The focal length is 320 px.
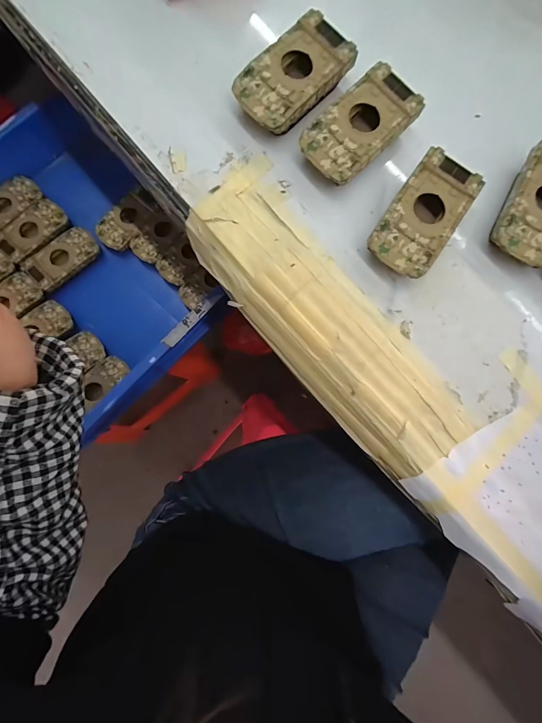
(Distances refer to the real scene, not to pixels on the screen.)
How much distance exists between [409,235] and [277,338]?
12.4 centimetres

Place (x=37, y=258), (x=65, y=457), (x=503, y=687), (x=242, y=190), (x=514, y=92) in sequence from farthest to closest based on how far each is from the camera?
(x=503, y=687) → (x=37, y=258) → (x=514, y=92) → (x=242, y=190) → (x=65, y=457)

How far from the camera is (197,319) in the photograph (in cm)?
39.7

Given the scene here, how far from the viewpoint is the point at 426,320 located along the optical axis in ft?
0.83

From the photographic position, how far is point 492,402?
250mm

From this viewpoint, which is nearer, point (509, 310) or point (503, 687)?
point (509, 310)

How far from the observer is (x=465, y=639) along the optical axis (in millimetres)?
946

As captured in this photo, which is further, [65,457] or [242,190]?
[242,190]

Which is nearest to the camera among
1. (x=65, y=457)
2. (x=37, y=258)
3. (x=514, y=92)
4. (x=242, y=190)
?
(x=65, y=457)

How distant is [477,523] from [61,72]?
0.48 meters

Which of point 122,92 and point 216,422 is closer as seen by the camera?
point 122,92

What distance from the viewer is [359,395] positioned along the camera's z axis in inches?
9.33

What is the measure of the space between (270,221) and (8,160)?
0.44m

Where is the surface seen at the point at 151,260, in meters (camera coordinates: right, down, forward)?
(-0.169, -0.143, 0.452)

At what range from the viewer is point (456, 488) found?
23.7 cm

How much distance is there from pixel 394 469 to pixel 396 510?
10.3 cm

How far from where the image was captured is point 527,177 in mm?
248

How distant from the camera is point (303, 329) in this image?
0.792ft

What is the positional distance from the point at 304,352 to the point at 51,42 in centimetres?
31.9

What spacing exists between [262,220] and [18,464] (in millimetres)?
241

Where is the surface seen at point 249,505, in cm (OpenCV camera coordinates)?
(-2.3, 15.8, 35.1)

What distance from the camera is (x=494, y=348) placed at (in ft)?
0.84

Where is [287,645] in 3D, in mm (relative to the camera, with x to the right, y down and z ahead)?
(10, 177, 198)
